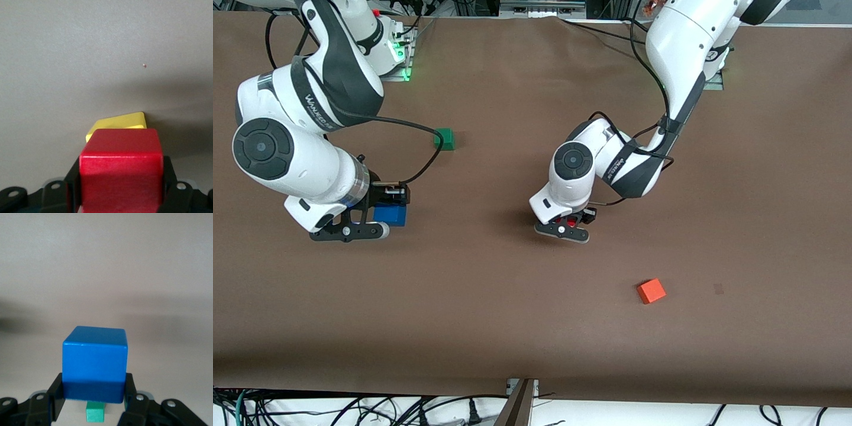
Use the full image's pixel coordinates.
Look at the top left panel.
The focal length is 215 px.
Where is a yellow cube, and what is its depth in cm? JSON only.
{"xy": [116, 124], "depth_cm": 20.0}
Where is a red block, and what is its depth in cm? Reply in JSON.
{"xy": [120, 172], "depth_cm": 12.4}
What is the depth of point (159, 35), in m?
0.208
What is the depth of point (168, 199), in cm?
10.1
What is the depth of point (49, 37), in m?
0.212
